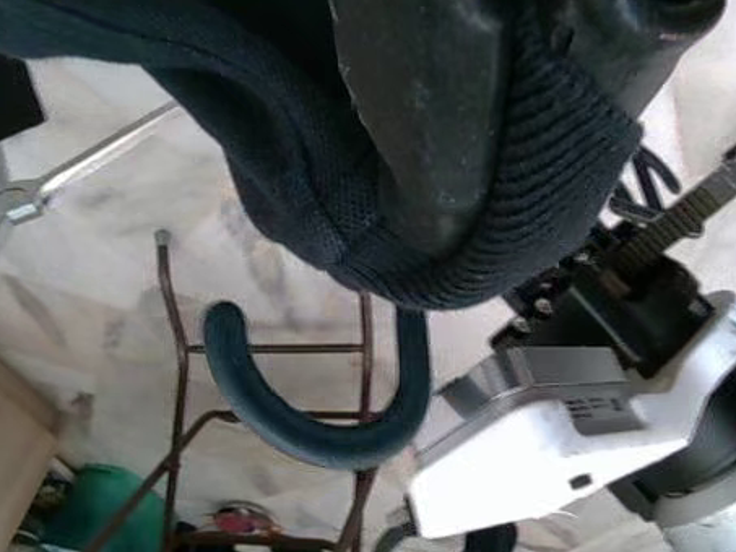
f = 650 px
Range to the point at (691, 392)?
[A] 373 millimeters [B] 170 millimeters [C] 819 millimeters
Answer:
B
Depth-wise, which is further back, the point at (658, 517) or the point at (705, 116)?
[A] the point at (658, 517) [B] the point at (705, 116)
Answer:
B
What's the spatial distance between the point at (390, 539) and the point at (705, 116)?
[A] 912 millimeters [B] 528 millimeters
Answer:
A
Which has the larger depth value, the point at (117, 138) or the point at (390, 539)?
[A] the point at (390, 539) [B] the point at (117, 138)
Answer:
B
I need the actual distance from the point at (679, 319) to the point at (432, 31), not the on-screen one.
[A] 153 millimeters [B] 295 millimeters
Answer:
A
How far off is the point at (658, 517) from the point at (117, 138)?
[A] 506 millimeters [B] 863 millimeters
Answer:
B
Tell me the distance from the viewpoint to the point at (679, 319).
[A] 44 millimeters [B] 189 millimeters [C] 91 millimeters
Answer:
B
How far does the camera sit from the point at (432, 31)?
[A] 69 millimeters [B] 38 millimeters
Answer:
A
